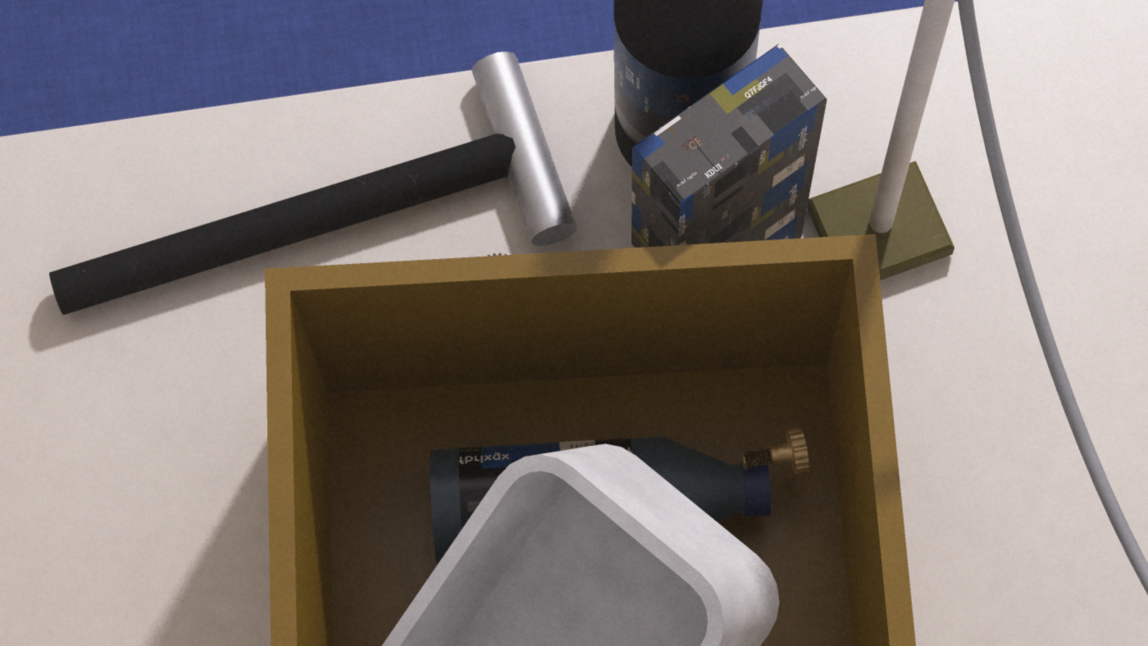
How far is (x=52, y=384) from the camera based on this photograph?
4.660 ft

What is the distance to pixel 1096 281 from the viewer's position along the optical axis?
1.429 meters

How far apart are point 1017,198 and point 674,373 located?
220mm

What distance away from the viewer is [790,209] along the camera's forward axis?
1378 millimetres

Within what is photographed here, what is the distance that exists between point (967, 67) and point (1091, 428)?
0.223m

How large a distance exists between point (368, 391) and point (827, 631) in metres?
0.282

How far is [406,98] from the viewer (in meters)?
1.472

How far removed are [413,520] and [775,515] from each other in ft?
0.641

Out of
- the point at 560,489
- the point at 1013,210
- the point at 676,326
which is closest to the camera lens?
the point at 1013,210

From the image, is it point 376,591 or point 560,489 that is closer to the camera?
point 560,489

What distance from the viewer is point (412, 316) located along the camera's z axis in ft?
4.265

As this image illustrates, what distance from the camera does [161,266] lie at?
141.7cm

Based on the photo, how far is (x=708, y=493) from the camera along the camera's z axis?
134.0cm

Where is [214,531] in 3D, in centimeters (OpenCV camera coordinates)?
(-19.5, 11.3, 139.2)

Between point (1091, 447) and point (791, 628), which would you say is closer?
point (1091, 447)

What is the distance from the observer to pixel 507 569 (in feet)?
4.166

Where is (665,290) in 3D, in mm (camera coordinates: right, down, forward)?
(46, -16, 1284)
